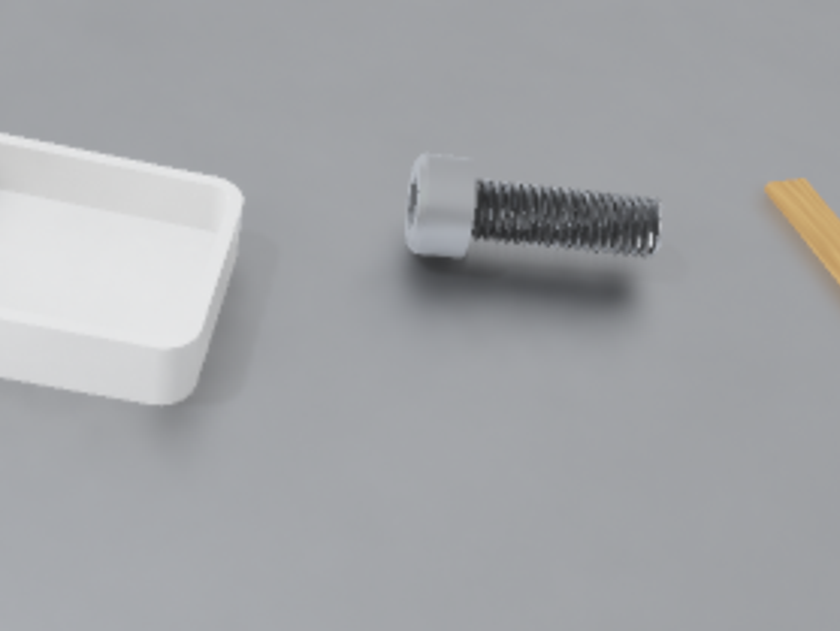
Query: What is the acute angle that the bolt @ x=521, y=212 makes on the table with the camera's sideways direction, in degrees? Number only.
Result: 3
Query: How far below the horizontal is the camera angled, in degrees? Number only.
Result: 43
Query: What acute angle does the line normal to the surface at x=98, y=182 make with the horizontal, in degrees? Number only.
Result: 0
